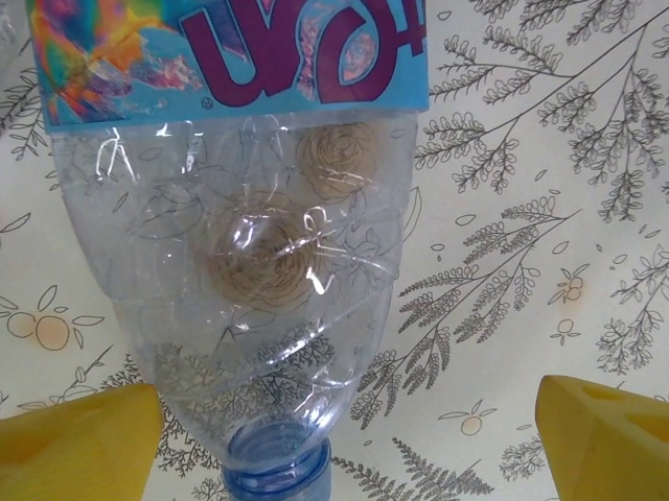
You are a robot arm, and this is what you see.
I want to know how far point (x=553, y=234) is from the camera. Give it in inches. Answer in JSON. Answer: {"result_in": 5.6}
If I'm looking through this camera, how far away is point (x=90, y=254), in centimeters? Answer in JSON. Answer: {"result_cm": 13.2}
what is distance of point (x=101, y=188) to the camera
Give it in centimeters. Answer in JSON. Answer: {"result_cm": 12.5}
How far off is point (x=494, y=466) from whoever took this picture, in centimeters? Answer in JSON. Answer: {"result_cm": 16.2}
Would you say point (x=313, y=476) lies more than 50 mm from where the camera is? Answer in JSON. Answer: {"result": true}
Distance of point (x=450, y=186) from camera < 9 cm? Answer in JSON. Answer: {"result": false}
